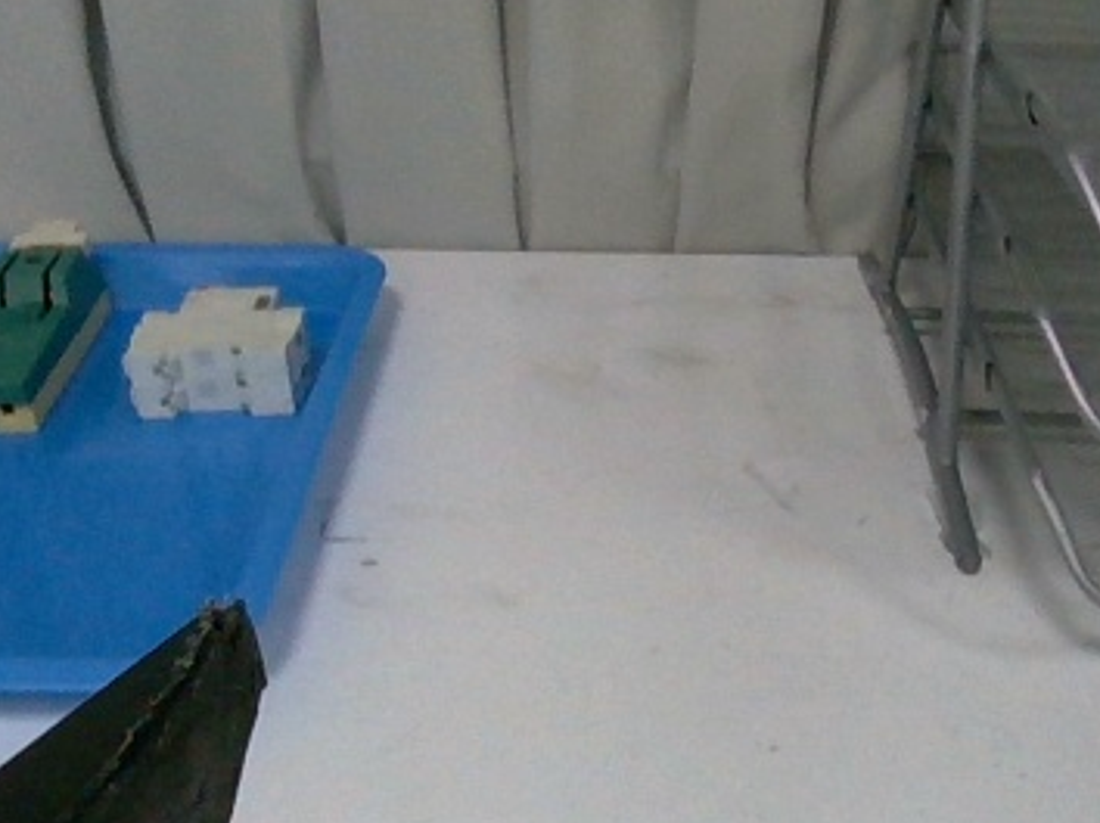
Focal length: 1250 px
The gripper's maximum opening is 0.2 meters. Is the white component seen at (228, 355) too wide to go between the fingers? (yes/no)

No

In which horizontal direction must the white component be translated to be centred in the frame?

right

